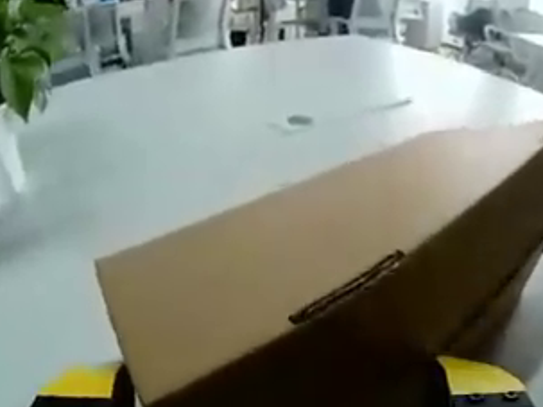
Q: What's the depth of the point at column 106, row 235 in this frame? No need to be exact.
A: 0.36 metres
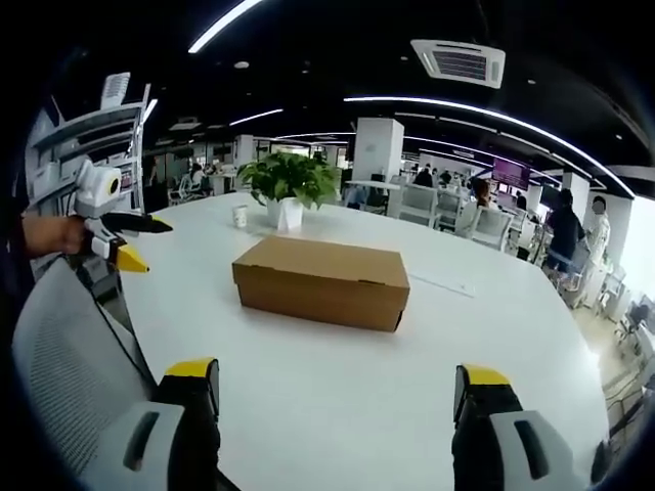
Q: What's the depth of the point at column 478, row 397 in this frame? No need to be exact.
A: 0.06 metres
